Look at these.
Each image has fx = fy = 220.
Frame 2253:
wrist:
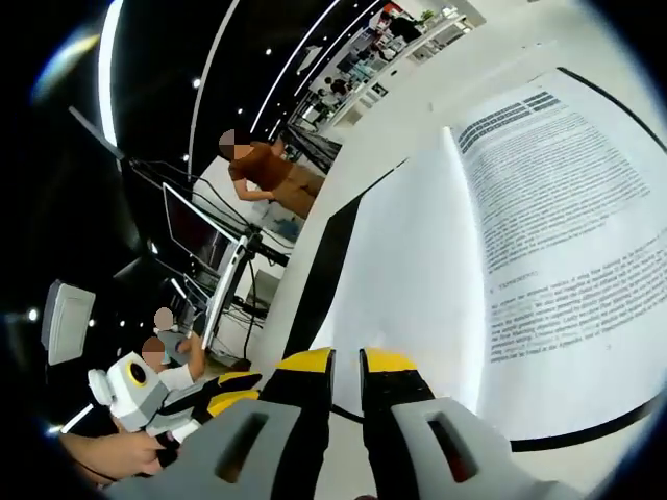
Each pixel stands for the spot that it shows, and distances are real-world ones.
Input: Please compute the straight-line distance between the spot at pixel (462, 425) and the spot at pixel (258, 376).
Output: 19.9 centimetres.
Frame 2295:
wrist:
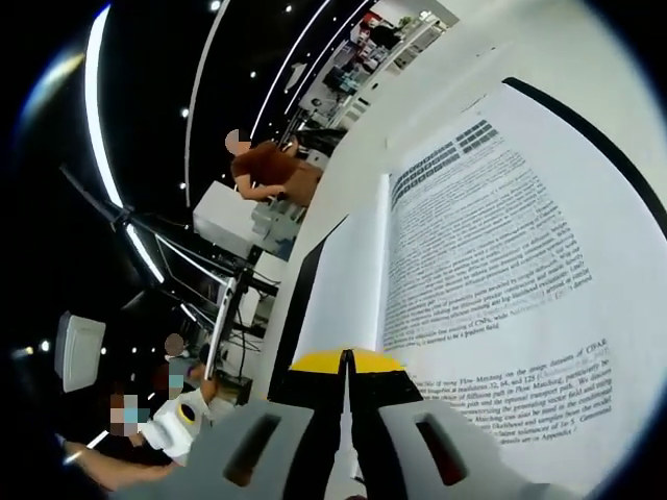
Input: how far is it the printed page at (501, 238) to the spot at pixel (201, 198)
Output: 508.9 centimetres.
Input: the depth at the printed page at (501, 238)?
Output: 9.4 centimetres.
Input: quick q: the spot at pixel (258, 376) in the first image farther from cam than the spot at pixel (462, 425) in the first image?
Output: Yep.
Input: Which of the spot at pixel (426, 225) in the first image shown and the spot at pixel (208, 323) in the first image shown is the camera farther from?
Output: The spot at pixel (208, 323) in the first image shown.
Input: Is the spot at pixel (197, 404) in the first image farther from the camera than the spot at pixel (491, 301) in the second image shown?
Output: Yep.
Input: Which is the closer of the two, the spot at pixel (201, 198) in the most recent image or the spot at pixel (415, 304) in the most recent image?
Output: The spot at pixel (415, 304) in the most recent image.
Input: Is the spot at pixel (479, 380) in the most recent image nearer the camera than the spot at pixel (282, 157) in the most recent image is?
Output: Yep.
